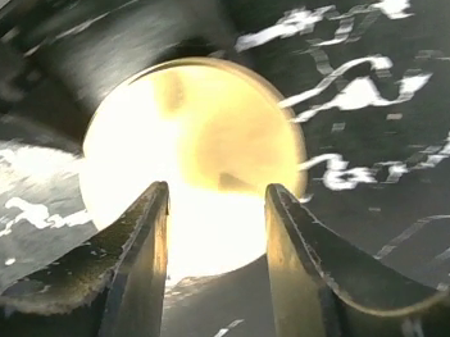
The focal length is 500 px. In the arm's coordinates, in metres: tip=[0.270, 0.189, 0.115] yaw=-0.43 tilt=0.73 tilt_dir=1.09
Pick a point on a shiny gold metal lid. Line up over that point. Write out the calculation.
Shiny gold metal lid: at (199, 124)
Going straight down, the gripper lands at: (213, 166)
Offset right in the image ≈ -0.005 m
Offset up in the image ≈ 0.015 m
Image right, in the arm's axes = (cos(yaw), sin(yaw)) = (cos(-0.43), sin(-0.43)) = (0.909, -0.417)
Image up, in the arm's axes = (-sin(yaw), cos(yaw)) = (0.417, 0.909)
Move = offset right × image right + offset up × image up = -0.005 × (0.909, -0.417) + 0.015 × (0.417, 0.909) = (0.002, 0.016) m
Target = tip + move = (0.270, 0.189) + (0.002, 0.016) = (0.272, 0.205) m
Distance to move = √(0.002² + 0.016²) = 0.016 m
Lined up before moving (within 0.02 m)? 0.016 < 0.02, so yes
